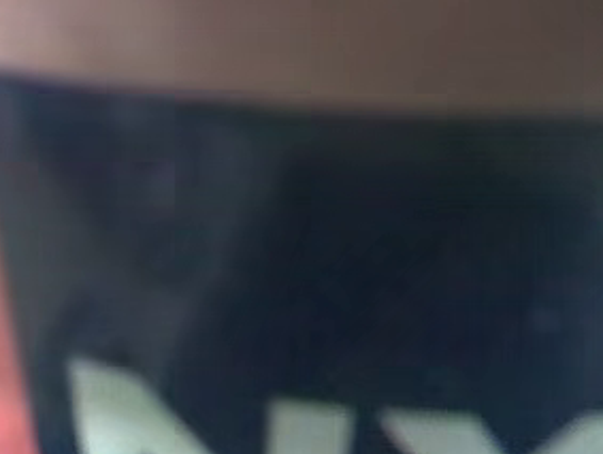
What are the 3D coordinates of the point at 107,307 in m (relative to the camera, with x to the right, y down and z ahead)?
(-0.015, 0.006, 0.063)

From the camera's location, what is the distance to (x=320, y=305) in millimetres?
62

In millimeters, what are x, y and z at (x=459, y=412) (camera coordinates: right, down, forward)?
(12, 14, 66)

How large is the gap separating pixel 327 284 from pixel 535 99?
0.74 inches

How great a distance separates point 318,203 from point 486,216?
0.011 m

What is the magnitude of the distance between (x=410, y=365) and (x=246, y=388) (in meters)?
0.012

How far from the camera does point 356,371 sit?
0.064 metres

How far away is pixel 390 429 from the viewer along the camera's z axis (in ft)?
0.219

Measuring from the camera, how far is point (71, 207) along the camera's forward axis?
0.194 ft

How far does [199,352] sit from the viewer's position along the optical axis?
6.4cm

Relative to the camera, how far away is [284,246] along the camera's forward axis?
0.060 metres

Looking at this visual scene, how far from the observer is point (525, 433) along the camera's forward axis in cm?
6.8

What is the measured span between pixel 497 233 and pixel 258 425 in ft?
0.077

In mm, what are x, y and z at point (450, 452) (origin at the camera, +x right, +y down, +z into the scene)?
(11, 18, 68)

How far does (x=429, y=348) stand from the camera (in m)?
0.064

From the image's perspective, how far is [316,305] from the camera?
0.203 ft
